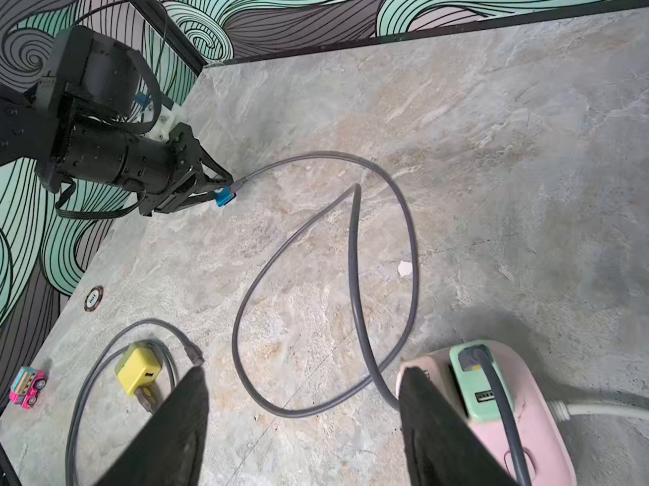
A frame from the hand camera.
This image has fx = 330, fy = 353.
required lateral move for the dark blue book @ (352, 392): No dark blue book in view.
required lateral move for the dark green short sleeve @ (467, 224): Not found.
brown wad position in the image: No brown wad in view.
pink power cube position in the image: (540, 406)
